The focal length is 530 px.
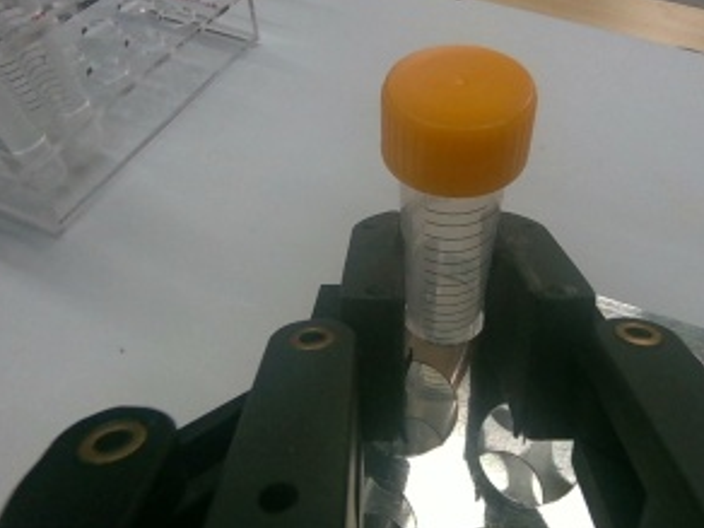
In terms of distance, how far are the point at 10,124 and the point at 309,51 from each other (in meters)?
0.156

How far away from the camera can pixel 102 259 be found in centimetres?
21.5

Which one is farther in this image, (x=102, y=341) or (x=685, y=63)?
(x=685, y=63)

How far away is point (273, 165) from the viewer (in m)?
0.243

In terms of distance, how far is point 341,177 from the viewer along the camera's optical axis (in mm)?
237

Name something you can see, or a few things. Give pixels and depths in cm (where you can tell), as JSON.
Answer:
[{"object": "perforated metal rack", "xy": [671, 336], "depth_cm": 6.7}, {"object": "orange cap", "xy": [456, 100], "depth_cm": 5.8}, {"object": "clear rack", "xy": [141, 22]}, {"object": "clear graduated tube", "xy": [447, 256]}]

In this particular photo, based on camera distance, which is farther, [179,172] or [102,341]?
[179,172]

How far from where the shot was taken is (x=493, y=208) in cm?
7.5

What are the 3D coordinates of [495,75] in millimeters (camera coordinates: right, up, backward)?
(17, 22, -60)

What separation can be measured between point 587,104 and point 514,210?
8.9cm

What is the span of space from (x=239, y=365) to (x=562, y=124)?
190 mm

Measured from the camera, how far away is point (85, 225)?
226 mm

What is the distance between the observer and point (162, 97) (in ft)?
0.881

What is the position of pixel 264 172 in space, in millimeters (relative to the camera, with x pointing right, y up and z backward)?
(-39, 41, -240)

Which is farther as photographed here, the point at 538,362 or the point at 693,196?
the point at 693,196

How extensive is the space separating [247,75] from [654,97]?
21.7cm

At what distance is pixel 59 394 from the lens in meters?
0.182

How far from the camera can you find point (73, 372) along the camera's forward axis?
18.7 cm
